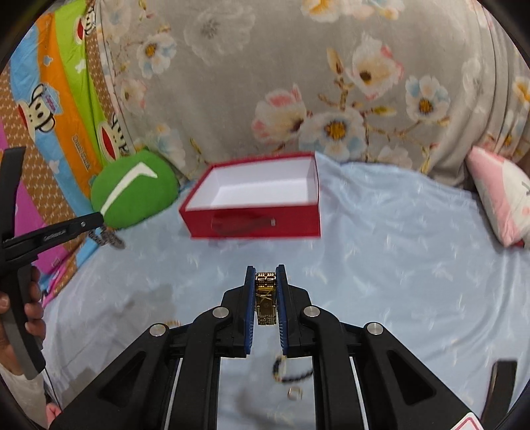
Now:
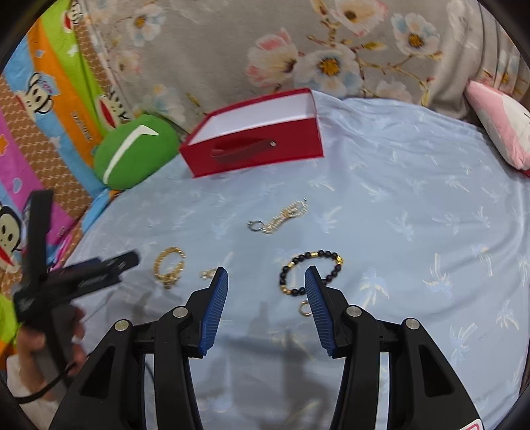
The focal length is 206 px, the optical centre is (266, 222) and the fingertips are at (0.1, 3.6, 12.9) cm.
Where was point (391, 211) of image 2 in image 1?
[376, 307]
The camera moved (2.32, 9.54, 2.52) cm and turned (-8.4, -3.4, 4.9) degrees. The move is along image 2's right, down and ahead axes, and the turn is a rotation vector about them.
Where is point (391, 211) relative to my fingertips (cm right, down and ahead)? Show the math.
Same point in image 1: (376, 307)
Lens distortion: too large to triangulate
Estimated depth ≈ 24.9 cm
Right of the camera ≈ 17.4 cm
Down from the camera ≈ -1.6 cm
From the fingertips = (right, down, depth) - fingertips = (17.4, -1.6, 24.9) - (0.1, 3.6, 12.9) = (17.3, -5.2, 12.0) cm
Would the fingertips close on that exact spot? no
